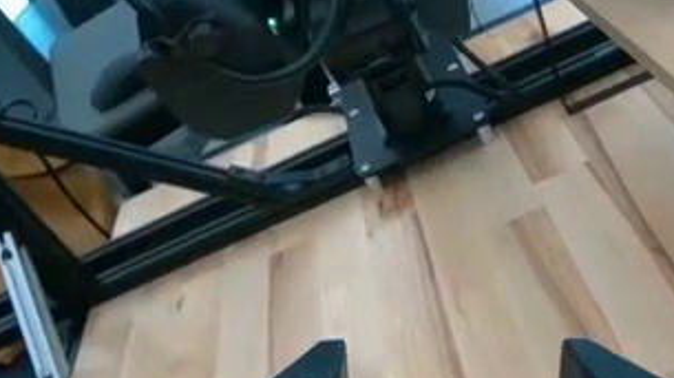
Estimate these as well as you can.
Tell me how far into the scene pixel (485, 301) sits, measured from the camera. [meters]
0.478 meters
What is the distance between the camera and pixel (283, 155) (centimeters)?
76.7 centimeters
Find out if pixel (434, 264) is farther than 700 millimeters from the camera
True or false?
false
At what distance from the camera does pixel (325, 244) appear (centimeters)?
61.3 centimeters
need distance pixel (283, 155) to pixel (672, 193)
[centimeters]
41.1 centimeters
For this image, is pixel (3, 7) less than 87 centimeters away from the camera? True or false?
false
